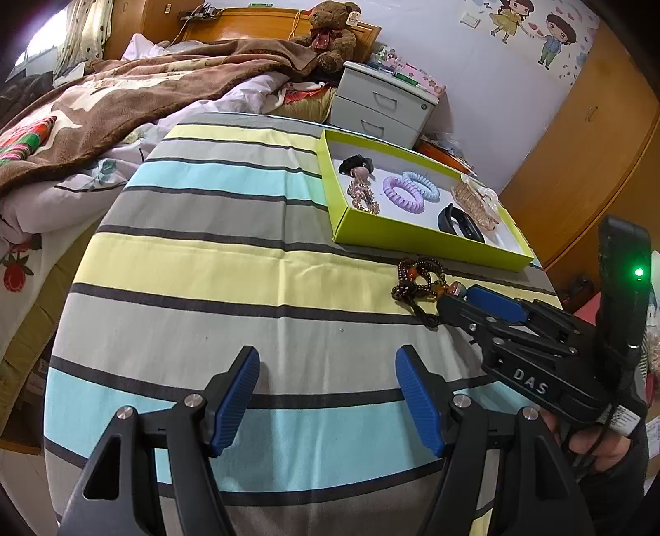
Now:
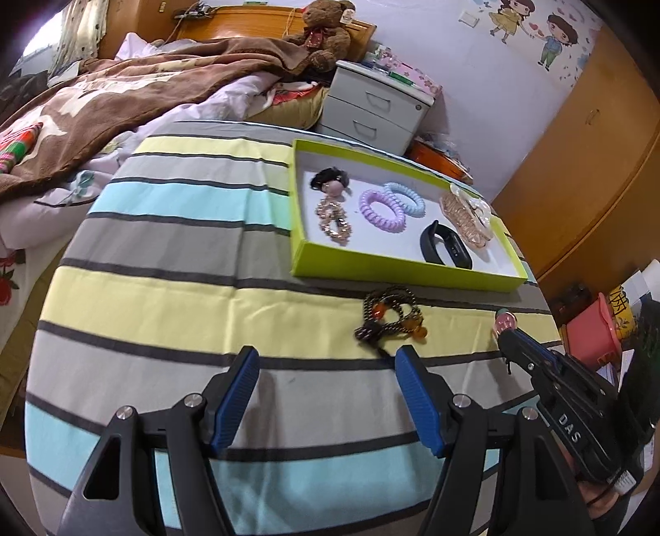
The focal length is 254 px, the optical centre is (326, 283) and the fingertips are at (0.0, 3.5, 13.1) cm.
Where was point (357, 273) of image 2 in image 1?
[390, 242]
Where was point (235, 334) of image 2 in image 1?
[288, 289]
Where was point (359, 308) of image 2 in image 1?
[393, 271]
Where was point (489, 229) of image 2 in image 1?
[497, 214]
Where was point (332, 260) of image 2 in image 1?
[371, 227]
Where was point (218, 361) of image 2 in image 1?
[272, 313]
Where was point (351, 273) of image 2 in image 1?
[386, 242]
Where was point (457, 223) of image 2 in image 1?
[468, 209]
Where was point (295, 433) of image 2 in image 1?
[346, 380]
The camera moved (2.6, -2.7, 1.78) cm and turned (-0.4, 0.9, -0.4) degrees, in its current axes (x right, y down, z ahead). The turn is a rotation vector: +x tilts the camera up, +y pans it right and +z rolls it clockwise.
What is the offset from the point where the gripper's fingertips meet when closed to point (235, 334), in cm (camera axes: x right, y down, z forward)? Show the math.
In image 1: (288, 289)
Lens distortion: too large to triangulate
Estimated depth ≈ 13.9 cm
Right of the camera ≈ -5.3 cm
Down from the camera ≈ 3.0 cm
Offset = (right, down, depth) − fingertips = (-5.3, 3.0, 13.9) − (0.0, 3.5, 13.1) = (-5.3, -0.5, 0.8) cm
Between the fingers? no
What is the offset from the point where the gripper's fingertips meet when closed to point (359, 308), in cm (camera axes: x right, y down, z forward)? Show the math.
In image 1: (393, 271)
Lens distortion: small
With the camera's turn undone = (393, 271) rotated by (0.4, -0.9, 0.4) degrees = (389, 270)
Parallax in y = 270 − 308 = -38 px
Pixels from centre = 270 − 283 = -13 px
Depth = (focal length × move down − pixels from centre × move ahead) ÷ parallax = (254 × (-2.7) − (-13) × 1.78) ÷ (-38) = (-685.8 − (-23.14)) ÷ (-38) = -662.66 ÷ (-38) = 17.4 cm
Right of the camera = (x − centre x) × depth ÷ focal length = (359 − 326) × 17.4 ÷ 254 = 2.3 cm
Down from the camera = (y − centre y) × depth ÷ focal length = (308 − 283) × 17.4 ÷ 254 = 1.7 cm
Offset = (right, down, depth) − fingertips = (2.3, 1.7, 17.4) − (0.0, 3.5, 13.1) = (2.3, -1.8, 4.3) cm
Between the fingers? no
